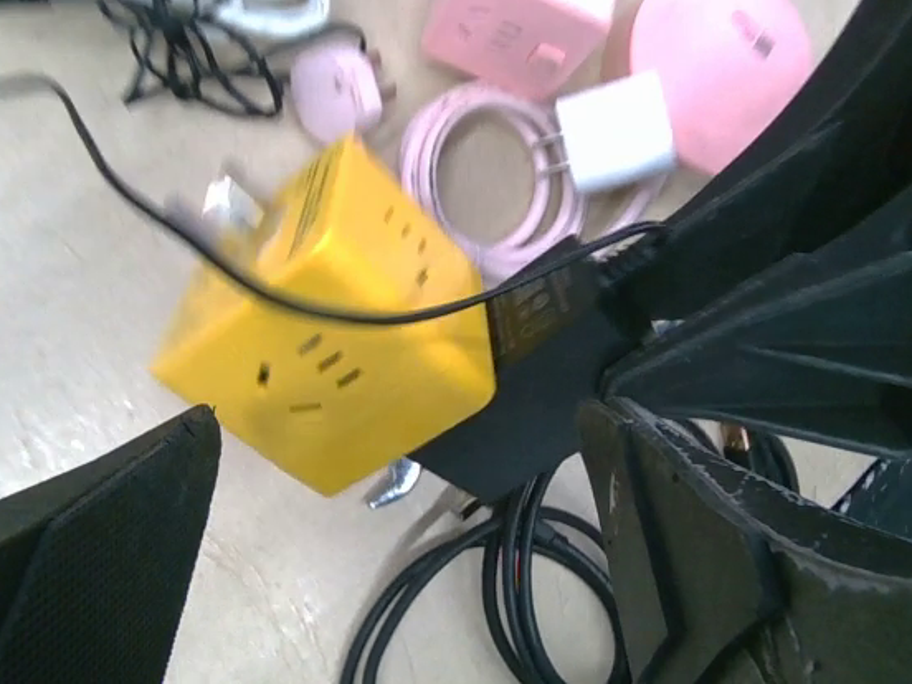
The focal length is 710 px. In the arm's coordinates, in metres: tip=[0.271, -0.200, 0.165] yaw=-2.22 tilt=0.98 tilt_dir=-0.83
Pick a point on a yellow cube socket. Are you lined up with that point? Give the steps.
Yellow cube socket: pixel (336, 394)
Spot straight below the gripper: (399, 407)
Offset right in the image ≈ -0.013 m
Offset up in the image ≈ 0.003 m
Image right, in the arm's axes = (cos(yaw), sin(yaw)) = (cos(-2.22), sin(-2.22)) = (-0.605, -0.797)
Image up, in the arm's axes = (-sin(yaw), cos(yaw)) = (0.797, -0.605)
Move = offset right · image right + offset up · image up = -0.013 · (-0.605, -0.797) + 0.003 · (0.797, -0.605) = (0.010, 0.009) m
New position = tip + move = (0.271, -0.200) + (0.010, 0.009) = (0.281, -0.191) m
Length of the move = √(0.010² + 0.009²) = 0.013 m
Lined up (within 0.02 m)? 0.013 < 0.02, so yes
